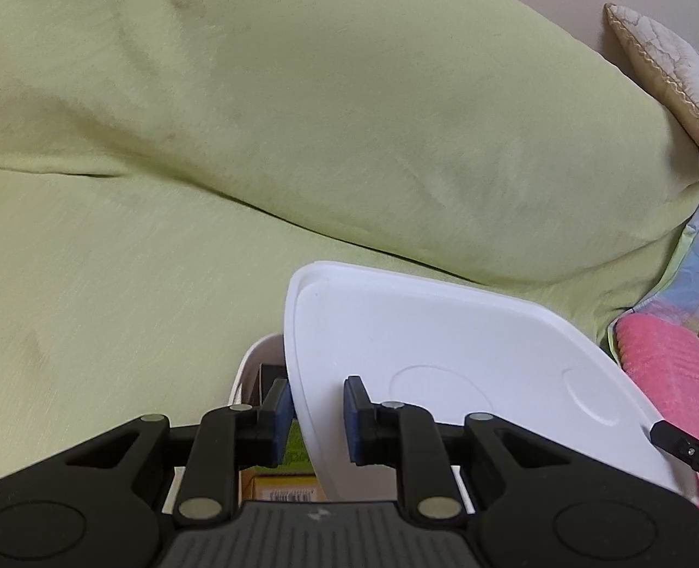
Query: what depth is the light green cover @ x=266, y=129 at
Round it. Write numbers in words.
Result: twenty inches
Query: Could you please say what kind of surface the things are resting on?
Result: A soft, fabric-covered bed or sofa
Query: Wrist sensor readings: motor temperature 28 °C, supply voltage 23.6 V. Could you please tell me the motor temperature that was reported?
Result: 28 °C
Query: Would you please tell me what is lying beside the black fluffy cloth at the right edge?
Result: The fluffy cloth is pink, not black.
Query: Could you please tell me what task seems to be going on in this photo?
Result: A white lid seems to be being taken off or put on a container with small boxes inside.
Query: depth of the point at x=390, y=49
Round it. Write numbers in words.
Result: seventeen inches
